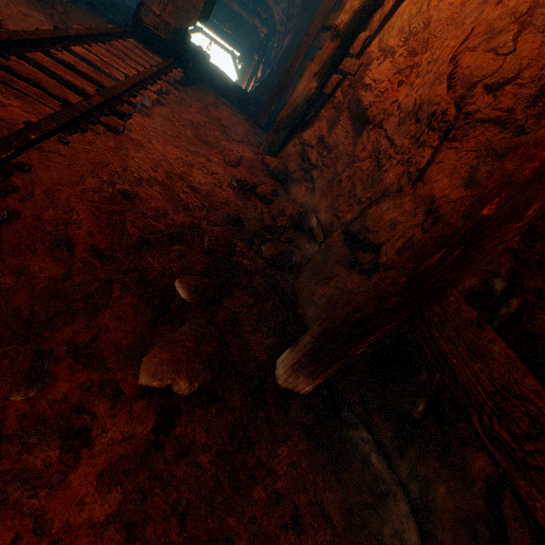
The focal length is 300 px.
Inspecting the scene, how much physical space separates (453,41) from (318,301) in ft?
8.62

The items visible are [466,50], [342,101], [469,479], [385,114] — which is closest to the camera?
[469,479]

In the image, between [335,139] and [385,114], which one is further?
[335,139]

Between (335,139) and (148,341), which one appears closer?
(148,341)

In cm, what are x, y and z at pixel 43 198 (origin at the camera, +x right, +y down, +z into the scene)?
(-116, -37, 151)

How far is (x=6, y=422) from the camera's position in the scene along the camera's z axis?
1.01 meters

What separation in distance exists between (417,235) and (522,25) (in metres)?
1.55

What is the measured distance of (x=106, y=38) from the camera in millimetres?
3893

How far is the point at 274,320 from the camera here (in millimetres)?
2214

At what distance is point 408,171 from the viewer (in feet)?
8.73

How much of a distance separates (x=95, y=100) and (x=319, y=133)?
9.24 feet

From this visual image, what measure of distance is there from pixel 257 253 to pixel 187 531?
2041 mm

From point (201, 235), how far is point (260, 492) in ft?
5.37

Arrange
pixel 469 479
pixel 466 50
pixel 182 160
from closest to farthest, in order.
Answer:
pixel 469 479 < pixel 466 50 < pixel 182 160

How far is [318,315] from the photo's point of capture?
2387 millimetres

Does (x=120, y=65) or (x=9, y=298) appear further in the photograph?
(x=120, y=65)

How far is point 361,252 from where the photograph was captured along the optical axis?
2.52 meters

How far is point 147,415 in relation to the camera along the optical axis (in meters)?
1.29

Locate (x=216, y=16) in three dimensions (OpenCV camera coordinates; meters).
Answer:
(-2.89, -13.02, 15.38)

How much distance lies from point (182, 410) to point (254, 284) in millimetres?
1155

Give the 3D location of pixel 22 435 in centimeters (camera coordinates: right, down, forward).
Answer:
(-85, 55, 100)

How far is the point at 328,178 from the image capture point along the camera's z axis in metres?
4.06

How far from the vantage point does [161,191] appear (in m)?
2.24
